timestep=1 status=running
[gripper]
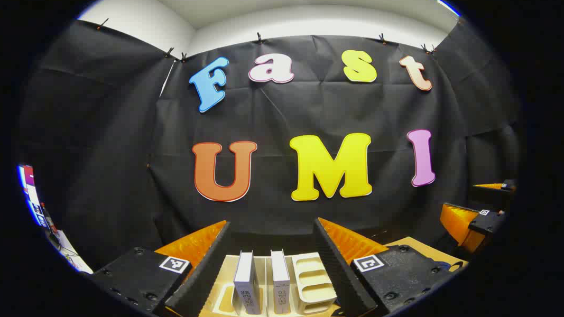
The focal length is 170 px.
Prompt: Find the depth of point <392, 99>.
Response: Point <392, 99> sits about 23 inches away.

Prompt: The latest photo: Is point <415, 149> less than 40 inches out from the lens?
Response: Yes.

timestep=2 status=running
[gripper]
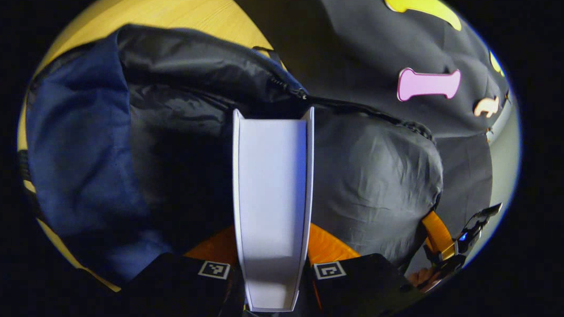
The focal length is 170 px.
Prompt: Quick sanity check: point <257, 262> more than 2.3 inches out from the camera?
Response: Yes.

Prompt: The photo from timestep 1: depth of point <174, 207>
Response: Roughly 24 inches.

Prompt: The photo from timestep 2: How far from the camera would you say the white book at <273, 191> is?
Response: 3 inches or so.

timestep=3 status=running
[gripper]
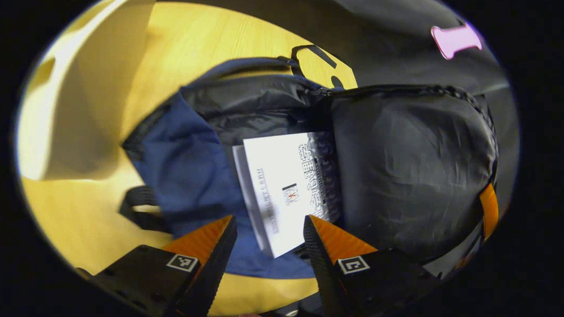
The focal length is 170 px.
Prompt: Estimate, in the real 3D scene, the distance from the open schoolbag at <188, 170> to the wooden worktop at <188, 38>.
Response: Estimated: 9 inches.

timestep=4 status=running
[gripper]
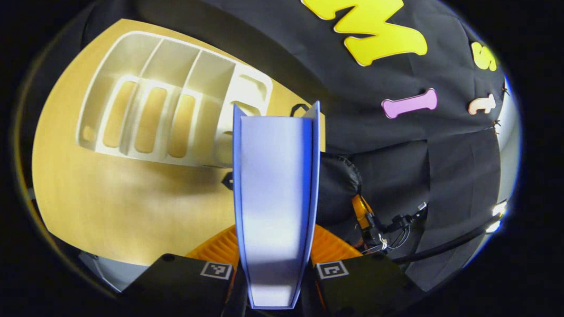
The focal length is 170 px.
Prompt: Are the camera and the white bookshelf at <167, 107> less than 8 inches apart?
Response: No.

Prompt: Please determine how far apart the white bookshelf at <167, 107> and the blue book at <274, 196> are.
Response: They're about 15 inches apart.

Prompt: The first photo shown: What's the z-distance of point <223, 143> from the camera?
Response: It's about 25 inches away.

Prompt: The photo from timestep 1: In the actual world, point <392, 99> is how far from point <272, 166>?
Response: Straight line: 25 inches.

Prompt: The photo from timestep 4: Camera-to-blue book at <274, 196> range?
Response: Approximately 3 inches.

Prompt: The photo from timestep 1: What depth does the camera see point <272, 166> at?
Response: That's 24 inches.

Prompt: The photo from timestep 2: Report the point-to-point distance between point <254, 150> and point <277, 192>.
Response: ~1 inch

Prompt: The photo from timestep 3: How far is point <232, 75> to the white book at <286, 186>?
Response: That's roughly 7 inches.

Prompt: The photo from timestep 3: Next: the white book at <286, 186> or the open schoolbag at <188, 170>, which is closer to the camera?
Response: the open schoolbag

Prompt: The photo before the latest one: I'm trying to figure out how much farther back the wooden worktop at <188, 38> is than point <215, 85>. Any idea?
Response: It's 1 inch farther away.

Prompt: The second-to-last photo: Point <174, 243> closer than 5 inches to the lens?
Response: Yes.

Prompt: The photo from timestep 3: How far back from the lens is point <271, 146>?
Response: The camera is 7 inches from point <271, 146>.

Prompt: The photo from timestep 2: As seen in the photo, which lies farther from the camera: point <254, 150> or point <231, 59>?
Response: That's point <231, 59>.

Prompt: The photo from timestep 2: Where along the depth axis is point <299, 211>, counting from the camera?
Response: Looks like 3 inches.

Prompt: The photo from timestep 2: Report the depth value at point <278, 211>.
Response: The camera is 3 inches from point <278, 211>.

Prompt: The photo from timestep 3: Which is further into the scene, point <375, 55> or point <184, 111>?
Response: Point <375, 55>, I'd say.

